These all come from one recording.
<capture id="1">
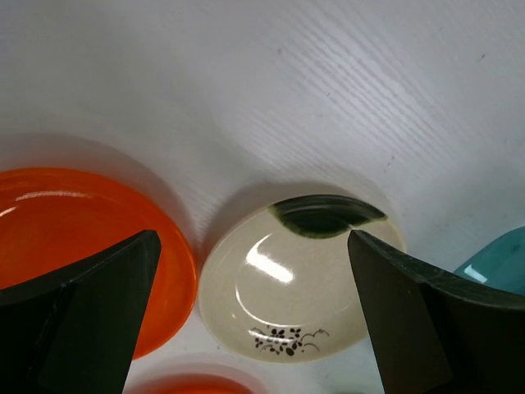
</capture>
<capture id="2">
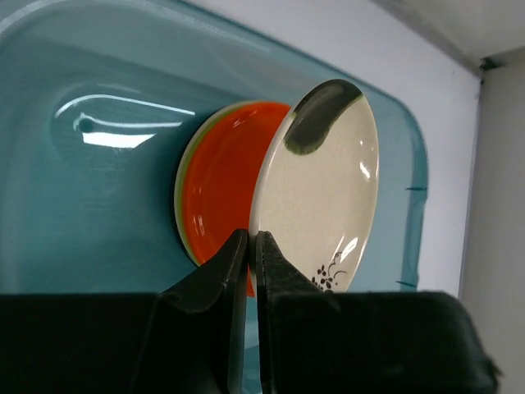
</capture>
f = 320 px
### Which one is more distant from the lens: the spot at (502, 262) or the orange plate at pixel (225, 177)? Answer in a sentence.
Of the spot at (502, 262) and the orange plate at pixel (225, 177), the one with the larger depth is the spot at (502, 262).

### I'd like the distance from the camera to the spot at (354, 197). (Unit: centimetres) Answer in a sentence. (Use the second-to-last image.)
From the look of it, the spot at (354, 197) is 19.9 cm from the camera.

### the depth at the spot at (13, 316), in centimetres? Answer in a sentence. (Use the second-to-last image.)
The picture puts the spot at (13, 316) at a depth of 6.5 cm.

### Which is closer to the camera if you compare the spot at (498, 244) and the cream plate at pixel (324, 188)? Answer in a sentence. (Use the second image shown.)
The spot at (498, 244) and the cream plate at pixel (324, 188) differ in depth, and the closer of them is the cream plate at pixel (324, 188).

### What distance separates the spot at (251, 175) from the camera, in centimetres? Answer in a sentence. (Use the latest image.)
The estimated depth of the spot at (251, 175) from the camera is 23.5 cm.

